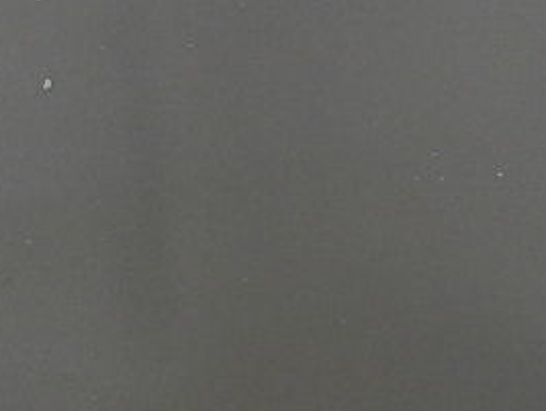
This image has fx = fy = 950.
> How far off is the surface at <19, 109> from whoever took this picture? Reply in plain English.
38 cm or so.
> Next, the distance between the surface at <119, 405> and the surface at <309, 387>. Reply in plain English.
That's roughly 7 cm.
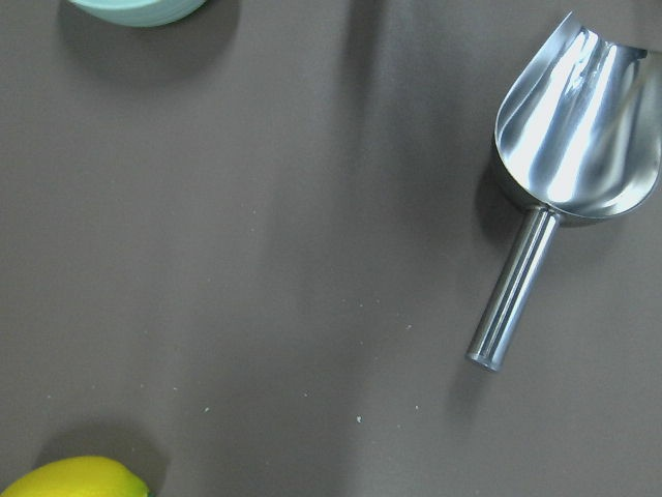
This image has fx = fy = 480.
> How far off is the surface at <139, 249> from whoever took this picture? Reply in plain English.
32 cm or so.
> Next, the distance between the surface at <152, 355> and the surface at <542, 174>. Reply in plain English.
That's roughly 27 cm.
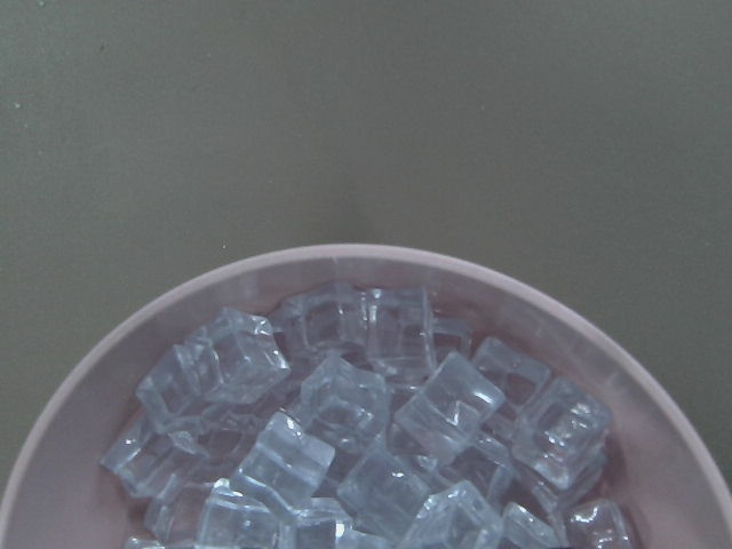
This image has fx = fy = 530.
> How far off is the surface at <246, 495> from whoever took this picture? Reply in plain English.
17 cm or so.
> Next, the distance between the surface at <379, 485> and the surface at <525, 263>. Reply in plain English.
That's roughly 11 cm.
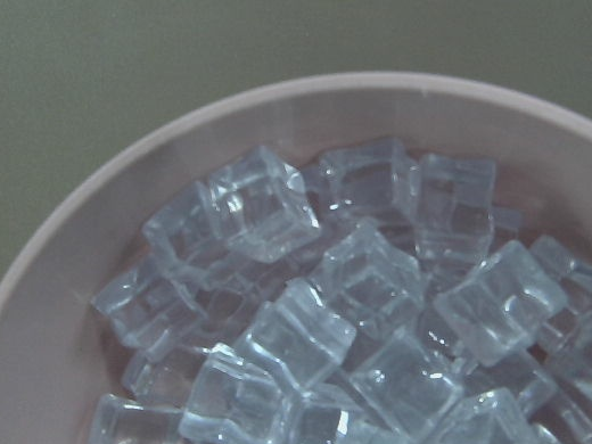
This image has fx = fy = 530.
> How far off is the surface at <369, 435> from whoever took this picture? Reply in plain English.
14 cm or so.
> Next, the distance between the surface at <492, 156> and the surface at <418, 321>. Reply in plain English.
That's roughly 5 cm.
